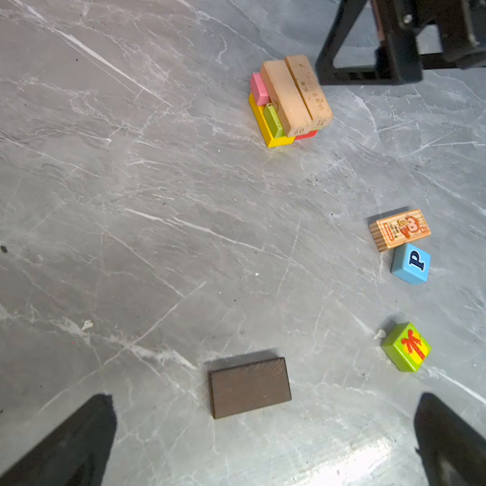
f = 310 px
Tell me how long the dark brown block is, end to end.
0.059 metres
